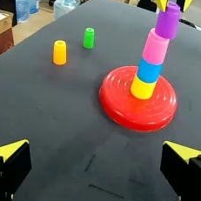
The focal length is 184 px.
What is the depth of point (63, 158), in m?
0.287
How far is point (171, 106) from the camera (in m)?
0.381
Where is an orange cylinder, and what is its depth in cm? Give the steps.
Position in the image: (60, 51)
Opposite edges: (60, 40), (60, 65)
Span in the image = 65 - 40 = 25 px
Physical span ≈ 6.6 cm
Depth = focal length × physical span / span in the image = 184 × 6.6 / 25 = 48.6 cm
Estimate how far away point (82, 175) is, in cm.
26.8
